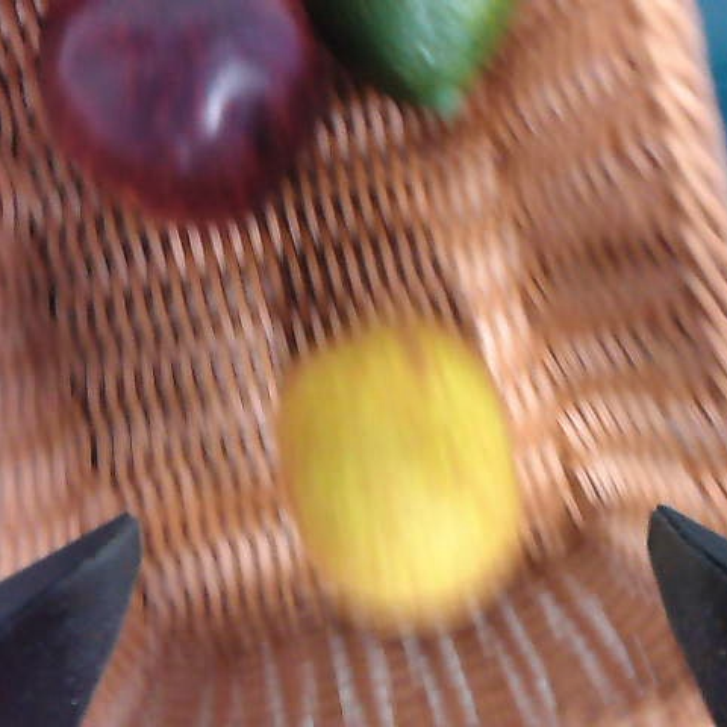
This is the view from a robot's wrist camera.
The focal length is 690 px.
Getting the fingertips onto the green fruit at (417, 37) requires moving 0.3 centimeters to the right, 8.6 centimeters up and 6.6 centimeters forward.
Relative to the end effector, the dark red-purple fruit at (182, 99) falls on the left.
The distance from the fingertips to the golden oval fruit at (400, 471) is 3.1 centimeters.
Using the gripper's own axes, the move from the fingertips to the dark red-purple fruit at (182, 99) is 4.4 centimeters to the left, 7.2 centimeters up and 4.3 centimeters forward.
